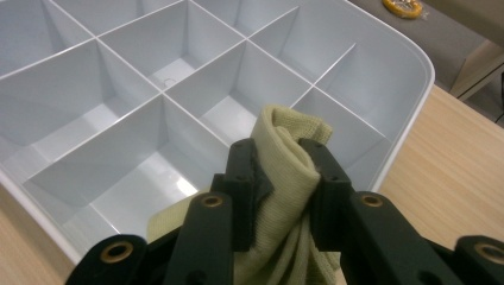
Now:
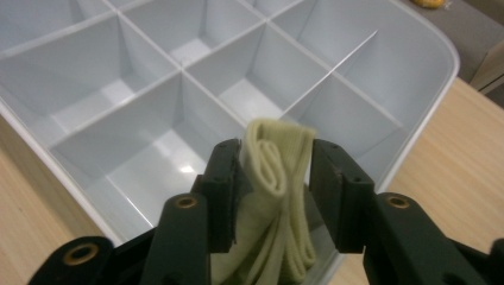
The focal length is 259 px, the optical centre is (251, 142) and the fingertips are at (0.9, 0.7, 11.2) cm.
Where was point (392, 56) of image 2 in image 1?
[372, 68]
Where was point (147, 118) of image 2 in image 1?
[131, 142]
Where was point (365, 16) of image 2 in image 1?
[343, 30]
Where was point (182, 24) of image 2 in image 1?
[163, 46]
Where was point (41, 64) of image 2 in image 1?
[19, 93]
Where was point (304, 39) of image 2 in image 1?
[286, 54]
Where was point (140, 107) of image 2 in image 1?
[125, 130]
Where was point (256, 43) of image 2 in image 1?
[238, 61]
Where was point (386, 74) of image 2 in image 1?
[368, 85]
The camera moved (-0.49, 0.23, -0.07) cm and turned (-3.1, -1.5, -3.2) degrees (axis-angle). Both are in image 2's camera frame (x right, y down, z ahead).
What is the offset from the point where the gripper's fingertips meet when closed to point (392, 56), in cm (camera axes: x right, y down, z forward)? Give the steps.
Same point in image 1: (372, 68)
Lens distortion: small
Corrected for the turn = (372, 68) rotated by (3.1, 1.5, 3.2) degrees = (387, 59)
Parallax in x = 387 - 392 = -5 px, too small to triangulate
Estimated depth ~ 21.2 cm
Right of the camera ~ 11.7 cm
Down from the camera ~ -7.1 cm
From the fingertips = (right, down, depth) - fingertips = (11.7, -7.1, 21.2) - (0.9, 0.7, 11.2) = (10.8, -7.8, 10.0) cm
Between the fingers? no
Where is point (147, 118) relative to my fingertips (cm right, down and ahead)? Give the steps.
Same point in image 1: (131, 142)
Lens distortion: small
Corrected for the turn = (131, 142) rotated by (3.1, 1.5, 3.2) degrees = (139, 122)
Parallax in x = 139 - 147 = -8 px, too small to triangulate
Estimated depth ~ 16.0 cm
Right of the camera = (x - centre x) * depth / focal length = (147 - 251) * 16.0 / 259 = -6.4 cm
Down from the camera = (y - centre y) * depth / focal length = (118 - 142) * 16.0 / 259 = -1.5 cm
From the fingertips = (right, down, depth) - fingertips = (-6.4, -1.5, 16.0) - (0.9, 0.7, 11.2) = (-7.3, -2.2, 4.8) cm
Between the fingers? no
